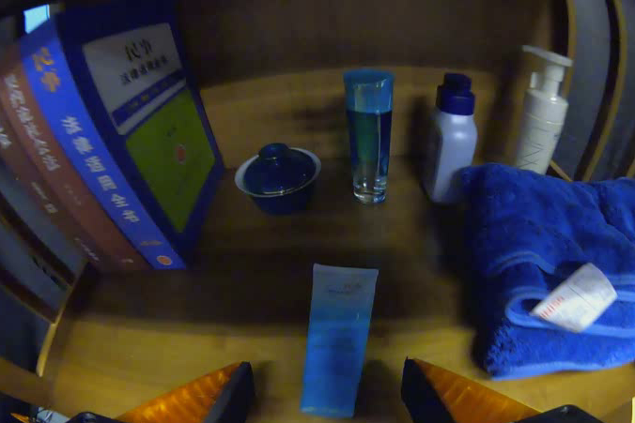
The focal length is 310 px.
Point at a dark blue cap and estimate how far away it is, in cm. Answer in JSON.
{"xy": [456, 97], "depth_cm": 18.1}
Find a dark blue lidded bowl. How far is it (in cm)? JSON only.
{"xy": [277, 175], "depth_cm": 23.8}
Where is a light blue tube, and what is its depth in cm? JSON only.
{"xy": [334, 338], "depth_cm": 18.7}
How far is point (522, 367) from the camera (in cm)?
12.1
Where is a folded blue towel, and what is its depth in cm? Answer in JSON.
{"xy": [560, 264], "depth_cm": 12.6}
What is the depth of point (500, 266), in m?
0.14
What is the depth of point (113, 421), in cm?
6.4
